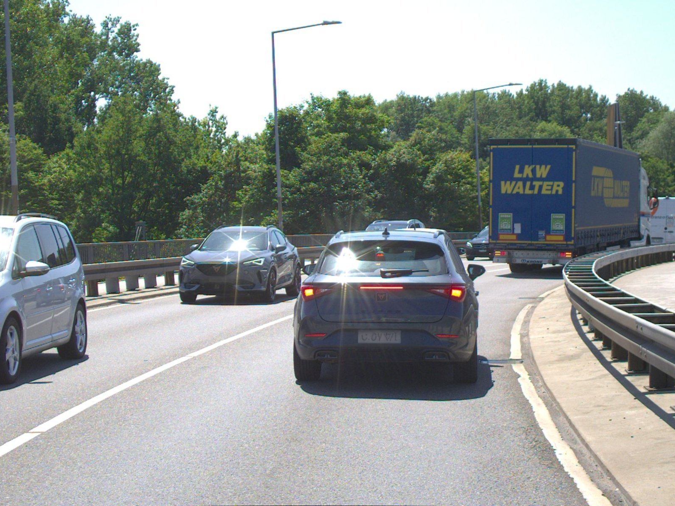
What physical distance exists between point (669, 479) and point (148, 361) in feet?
28.6

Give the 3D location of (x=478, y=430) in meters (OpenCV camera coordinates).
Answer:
(1.04, 1.30, 10.71)

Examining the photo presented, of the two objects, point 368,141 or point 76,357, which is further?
point 368,141

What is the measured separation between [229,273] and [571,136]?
54.9 feet

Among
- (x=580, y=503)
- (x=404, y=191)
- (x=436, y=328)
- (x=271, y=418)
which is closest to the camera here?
(x=580, y=503)

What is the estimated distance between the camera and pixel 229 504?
7837mm

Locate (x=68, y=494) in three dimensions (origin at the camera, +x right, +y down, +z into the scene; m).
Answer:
(-1.54, 1.38, 8.26)

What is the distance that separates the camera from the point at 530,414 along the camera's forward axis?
11425mm

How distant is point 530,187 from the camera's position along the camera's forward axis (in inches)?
1670

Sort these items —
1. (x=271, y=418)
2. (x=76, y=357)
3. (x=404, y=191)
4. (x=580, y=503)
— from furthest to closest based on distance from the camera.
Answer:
(x=404, y=191), (x=76, y=357), (x=271, y=418), (x=580, y=503)

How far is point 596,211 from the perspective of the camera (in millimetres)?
43086

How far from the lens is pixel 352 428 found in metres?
10.8

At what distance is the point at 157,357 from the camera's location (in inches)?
649

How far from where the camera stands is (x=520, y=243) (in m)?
42.6

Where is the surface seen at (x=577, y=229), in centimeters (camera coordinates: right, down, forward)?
(695, -68, 4200)

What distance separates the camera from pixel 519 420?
36.4 feet

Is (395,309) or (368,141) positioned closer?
(395,309)

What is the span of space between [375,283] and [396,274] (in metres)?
0.24

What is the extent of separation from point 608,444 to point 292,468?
2.19 m

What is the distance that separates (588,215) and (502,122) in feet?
12.2

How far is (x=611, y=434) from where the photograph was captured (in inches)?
394

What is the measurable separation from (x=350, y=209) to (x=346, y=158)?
2910 mm

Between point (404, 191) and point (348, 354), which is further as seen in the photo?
point (404, 191)
